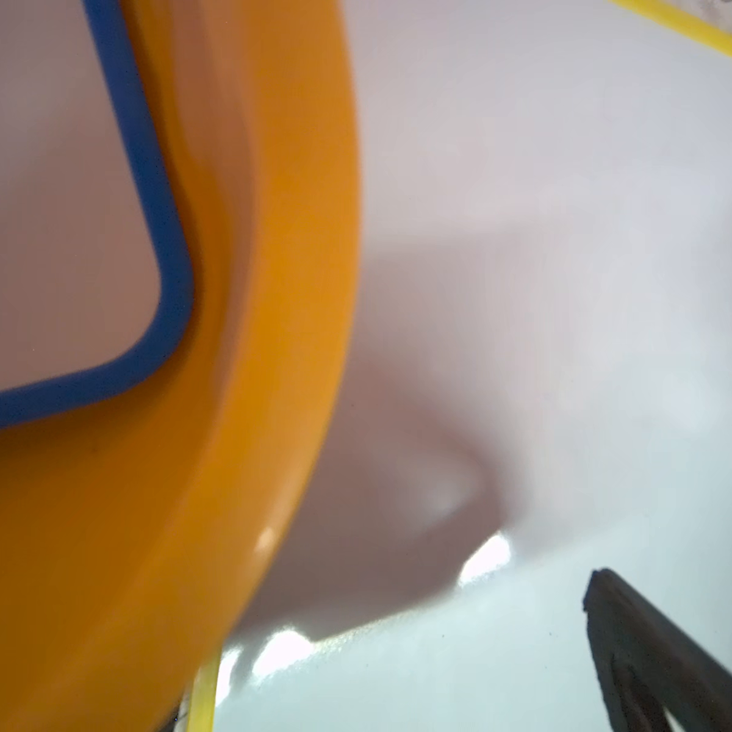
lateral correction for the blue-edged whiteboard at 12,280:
Left
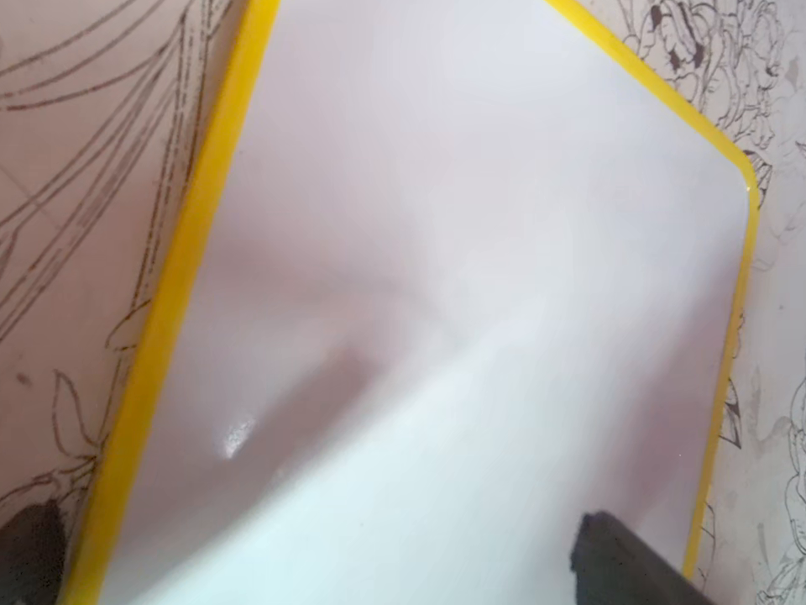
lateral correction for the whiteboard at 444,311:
Right
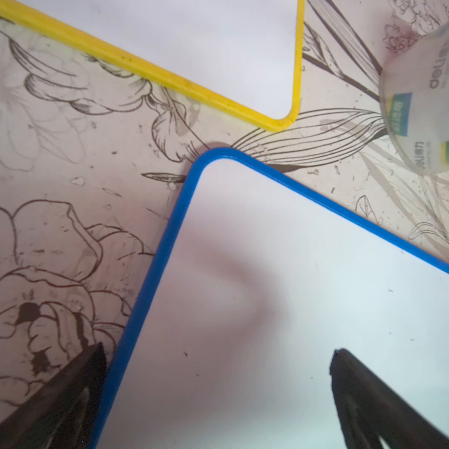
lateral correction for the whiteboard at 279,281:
Right
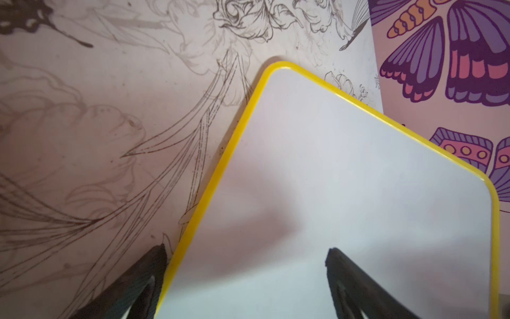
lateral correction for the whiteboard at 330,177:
Right
